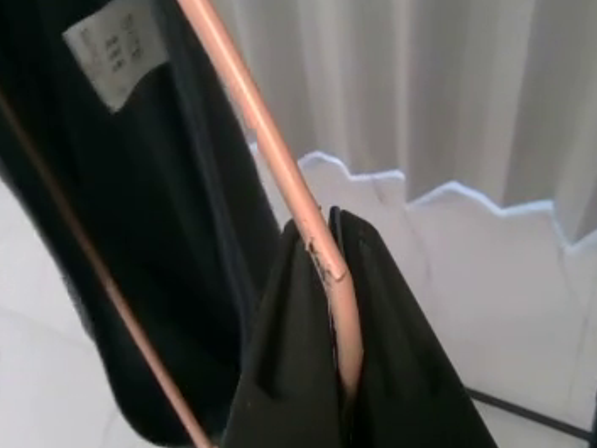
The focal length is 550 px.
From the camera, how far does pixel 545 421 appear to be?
1.08 metres

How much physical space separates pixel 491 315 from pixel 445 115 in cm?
47.7

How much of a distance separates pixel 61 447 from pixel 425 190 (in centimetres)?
108.4

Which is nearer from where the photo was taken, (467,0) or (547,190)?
(467,0)

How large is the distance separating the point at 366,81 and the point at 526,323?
674 mm

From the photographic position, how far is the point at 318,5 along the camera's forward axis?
126.3cm

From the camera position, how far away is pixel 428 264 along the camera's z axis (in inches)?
53.53

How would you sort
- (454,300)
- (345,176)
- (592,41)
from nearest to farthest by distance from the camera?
(592,41)
(454,300)
(345,176)

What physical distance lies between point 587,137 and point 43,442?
1.35m

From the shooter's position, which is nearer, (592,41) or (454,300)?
(592,41)

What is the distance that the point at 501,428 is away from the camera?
1082 mm

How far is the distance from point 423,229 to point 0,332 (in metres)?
1.13

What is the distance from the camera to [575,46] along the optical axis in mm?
1062

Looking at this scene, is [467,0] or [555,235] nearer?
[467,0]

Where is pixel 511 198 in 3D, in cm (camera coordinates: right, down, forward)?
(53.0, -6.2, 138.8)

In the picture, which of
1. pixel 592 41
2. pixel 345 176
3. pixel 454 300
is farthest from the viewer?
pixel 345 176

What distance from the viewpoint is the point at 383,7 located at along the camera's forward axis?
1196 mm

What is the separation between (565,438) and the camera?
1059 millimetres

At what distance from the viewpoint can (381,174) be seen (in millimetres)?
1548

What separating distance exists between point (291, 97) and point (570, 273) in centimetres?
82.4

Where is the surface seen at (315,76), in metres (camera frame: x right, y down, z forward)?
(0.042, -0.378, 1.433)

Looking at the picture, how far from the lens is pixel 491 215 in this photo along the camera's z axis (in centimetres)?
141.3

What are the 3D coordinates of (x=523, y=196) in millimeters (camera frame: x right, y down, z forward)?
(555, -66, 1379)
